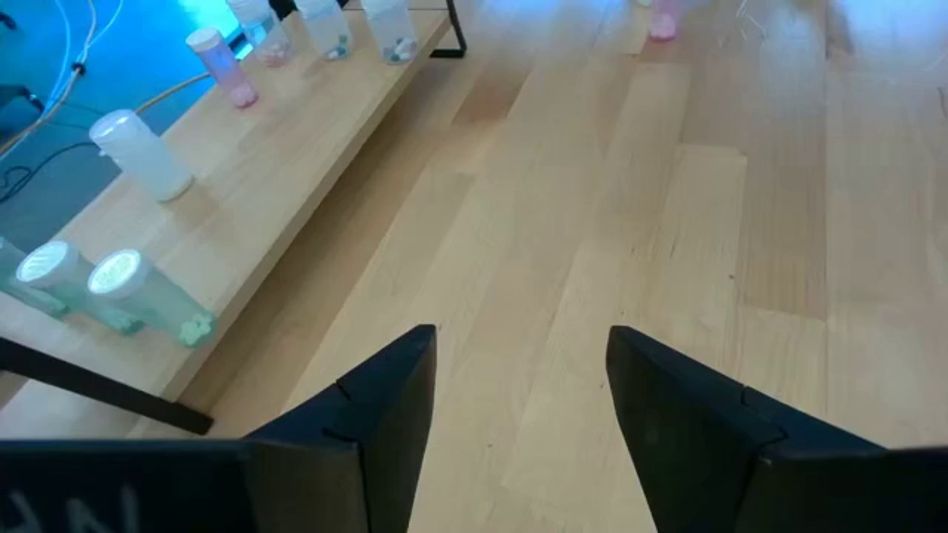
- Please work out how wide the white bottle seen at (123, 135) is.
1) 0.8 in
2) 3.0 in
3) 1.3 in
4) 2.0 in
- 3
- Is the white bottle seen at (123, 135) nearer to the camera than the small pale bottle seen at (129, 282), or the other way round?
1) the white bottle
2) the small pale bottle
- 2
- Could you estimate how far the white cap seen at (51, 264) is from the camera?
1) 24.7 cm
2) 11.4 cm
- 1
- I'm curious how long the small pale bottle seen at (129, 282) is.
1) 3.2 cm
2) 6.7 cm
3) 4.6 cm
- 2
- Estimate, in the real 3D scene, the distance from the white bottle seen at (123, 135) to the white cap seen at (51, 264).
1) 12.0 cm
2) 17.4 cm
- 1
